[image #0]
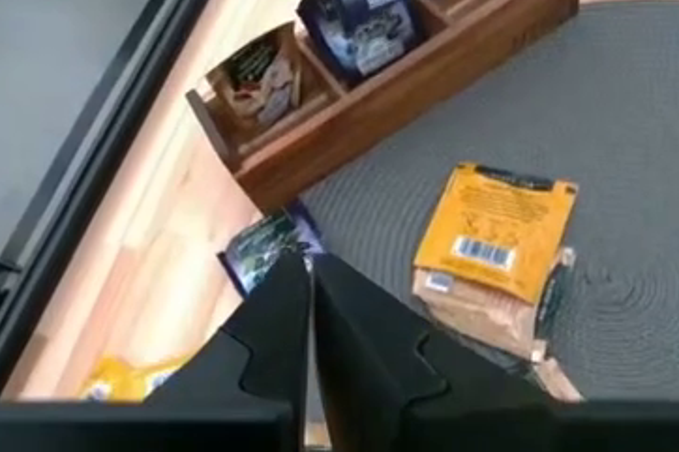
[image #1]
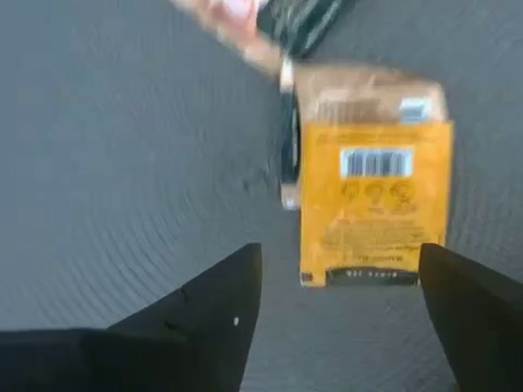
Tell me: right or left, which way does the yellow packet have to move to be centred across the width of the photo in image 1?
left

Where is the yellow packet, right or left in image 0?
right

